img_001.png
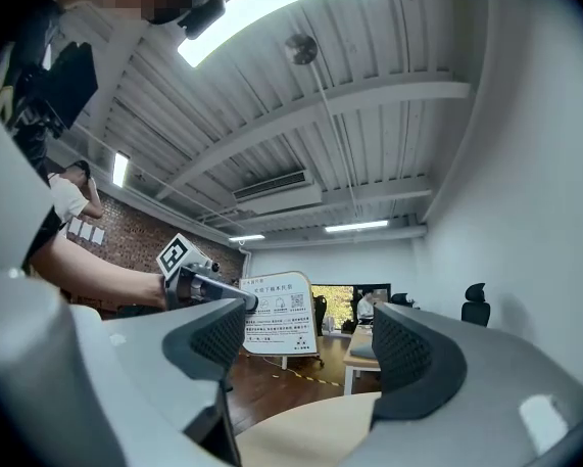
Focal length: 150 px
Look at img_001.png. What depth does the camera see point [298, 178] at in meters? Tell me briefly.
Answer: Close to 1.99 m.
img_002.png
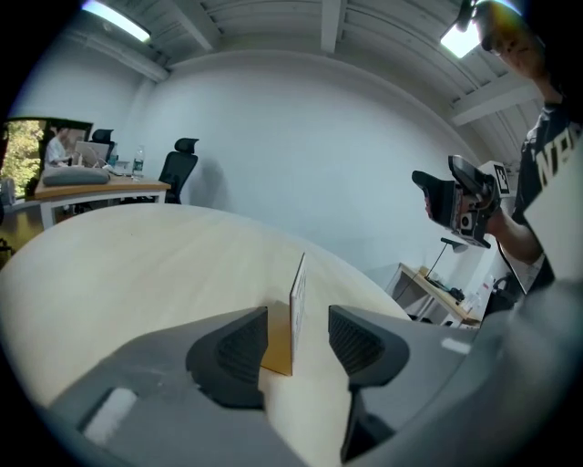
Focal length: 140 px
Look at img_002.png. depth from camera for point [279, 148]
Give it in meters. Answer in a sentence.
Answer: I'd estimate 1.21 m.
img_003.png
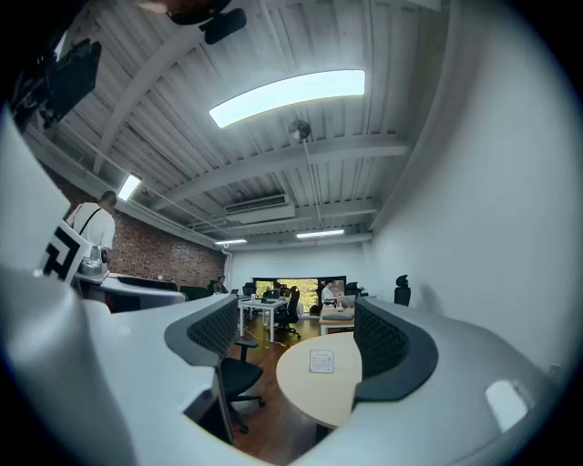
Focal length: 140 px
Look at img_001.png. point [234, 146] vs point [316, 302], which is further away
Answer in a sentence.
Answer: Point [316, 302] is further.
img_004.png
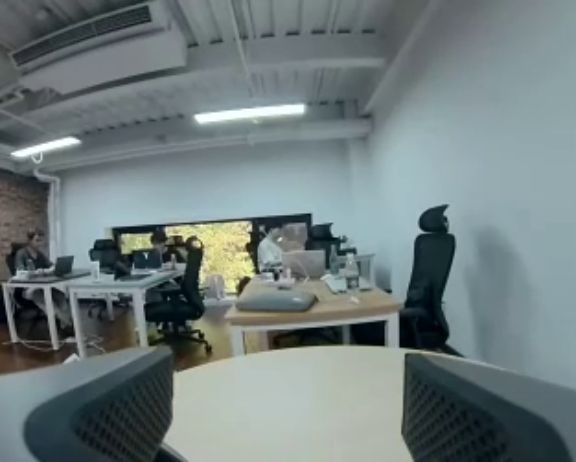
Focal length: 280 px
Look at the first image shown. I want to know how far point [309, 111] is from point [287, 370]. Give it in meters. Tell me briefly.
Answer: Estimated: 3.05 m.
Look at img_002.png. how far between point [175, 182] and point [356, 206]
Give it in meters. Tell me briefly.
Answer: Just about 1.79 m.
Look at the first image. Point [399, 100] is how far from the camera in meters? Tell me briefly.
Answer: Looks like 0.81 m.
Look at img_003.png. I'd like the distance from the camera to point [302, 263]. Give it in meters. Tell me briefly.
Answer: Roughly 4.57 m from the viewpoint.
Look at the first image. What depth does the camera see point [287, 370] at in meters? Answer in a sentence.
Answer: It's about 1.76 m away.
